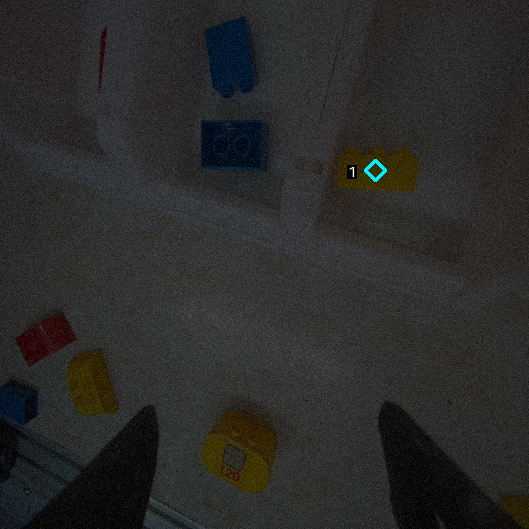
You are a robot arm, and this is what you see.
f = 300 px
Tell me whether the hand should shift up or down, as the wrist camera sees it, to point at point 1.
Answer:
Up
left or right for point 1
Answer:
Right
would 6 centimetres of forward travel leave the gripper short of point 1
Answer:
Yes
